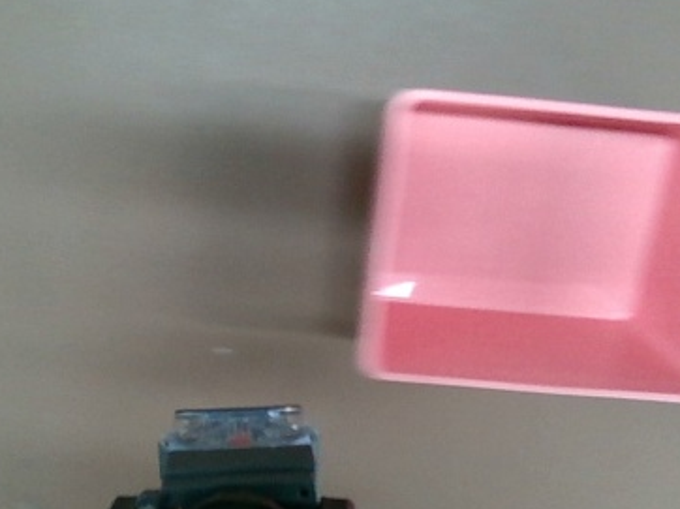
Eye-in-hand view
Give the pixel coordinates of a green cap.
Green cap not visible.
